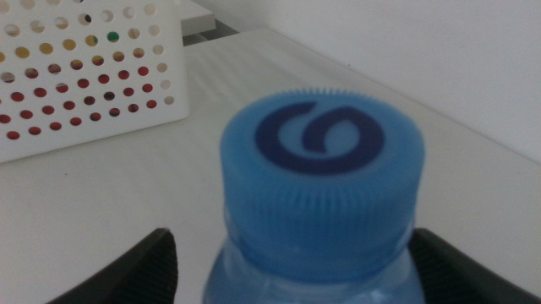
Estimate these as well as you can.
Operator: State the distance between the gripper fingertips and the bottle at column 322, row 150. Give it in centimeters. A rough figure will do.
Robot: 21 cm
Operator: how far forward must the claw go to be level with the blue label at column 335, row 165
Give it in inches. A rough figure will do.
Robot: 7 in
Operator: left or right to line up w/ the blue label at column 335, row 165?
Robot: right
